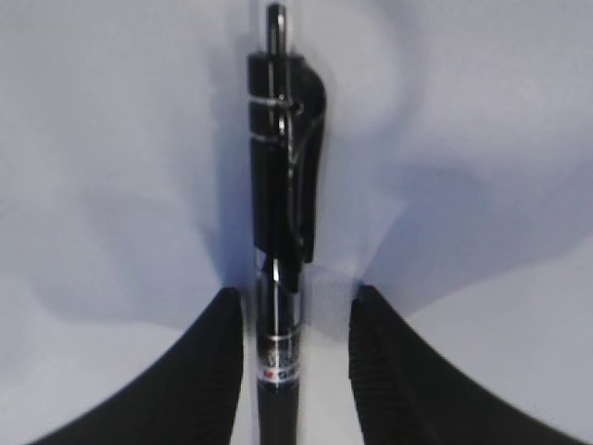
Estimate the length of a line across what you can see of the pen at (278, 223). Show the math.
True size ≈ 1.4 cm
Opposite edges: (253, 224), (314, 222)
Apparent size = √((314 - 253)² + (224 - 222)²) = 61 px
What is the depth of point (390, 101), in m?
0.099
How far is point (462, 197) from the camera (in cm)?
10.8
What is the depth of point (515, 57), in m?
0.094
